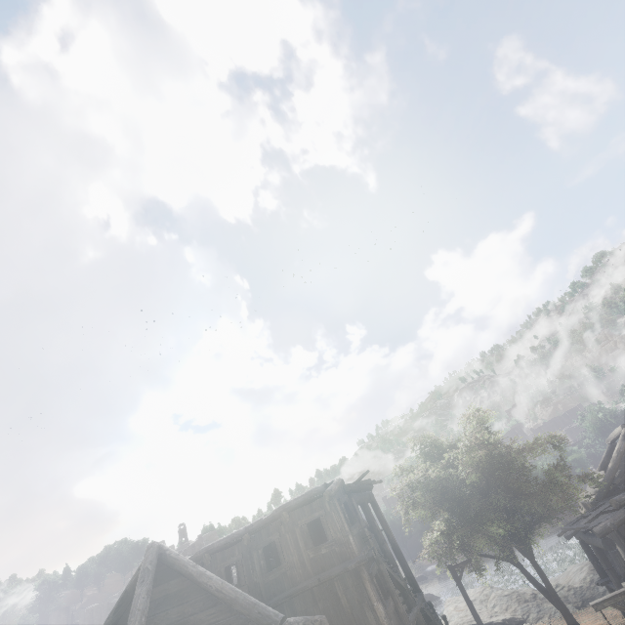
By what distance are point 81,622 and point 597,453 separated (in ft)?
396

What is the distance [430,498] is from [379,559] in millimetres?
9042

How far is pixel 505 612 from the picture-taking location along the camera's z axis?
24047 mm

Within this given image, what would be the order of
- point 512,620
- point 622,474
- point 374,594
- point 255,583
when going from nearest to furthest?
point 374,594 → point 255,583 → point 622,474 → point 512,620

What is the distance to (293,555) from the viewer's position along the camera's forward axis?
13.4 metres

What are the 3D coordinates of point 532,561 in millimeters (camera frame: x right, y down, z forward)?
(14611, 16490, 20734)

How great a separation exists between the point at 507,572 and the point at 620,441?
33.1 m

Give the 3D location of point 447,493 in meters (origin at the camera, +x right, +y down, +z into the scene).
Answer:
(9.22, 12.35, 21.31)

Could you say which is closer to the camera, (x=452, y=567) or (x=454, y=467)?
(x=452, y=567)

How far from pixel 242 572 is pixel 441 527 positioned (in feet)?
64.0

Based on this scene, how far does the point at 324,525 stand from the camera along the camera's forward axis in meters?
13.4

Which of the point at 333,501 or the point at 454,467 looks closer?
the point at 333,501

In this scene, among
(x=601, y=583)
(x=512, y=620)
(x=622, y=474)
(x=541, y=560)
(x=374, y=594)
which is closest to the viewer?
(x=374, y=594)

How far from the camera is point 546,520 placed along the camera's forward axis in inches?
795

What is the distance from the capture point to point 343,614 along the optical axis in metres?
11.9

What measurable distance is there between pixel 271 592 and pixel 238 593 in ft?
17.2

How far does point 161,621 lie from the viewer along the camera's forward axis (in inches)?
387

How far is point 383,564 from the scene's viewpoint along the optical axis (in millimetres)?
13898

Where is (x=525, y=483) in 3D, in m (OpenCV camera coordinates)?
(14.37, 11.54, 21.05)

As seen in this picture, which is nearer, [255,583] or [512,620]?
[255,583]

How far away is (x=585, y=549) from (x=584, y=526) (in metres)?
3.67

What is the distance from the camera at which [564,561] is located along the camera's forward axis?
125ft

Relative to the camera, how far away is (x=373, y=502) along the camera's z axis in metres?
18.8
